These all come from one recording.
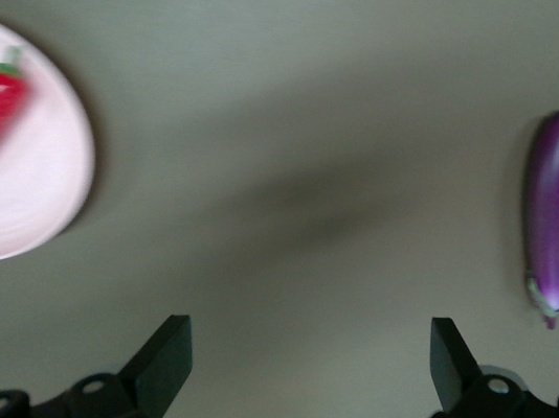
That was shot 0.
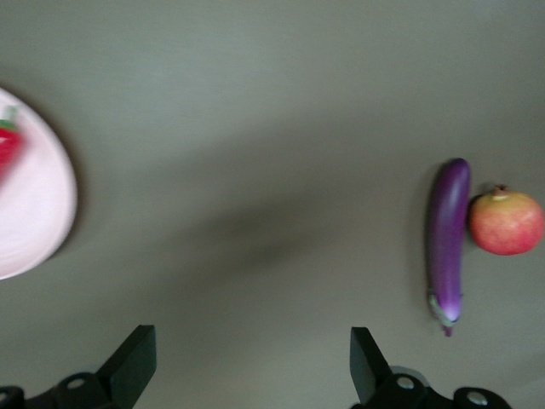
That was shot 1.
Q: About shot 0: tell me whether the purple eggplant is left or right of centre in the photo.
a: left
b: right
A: b
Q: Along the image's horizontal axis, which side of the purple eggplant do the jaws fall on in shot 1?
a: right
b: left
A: b
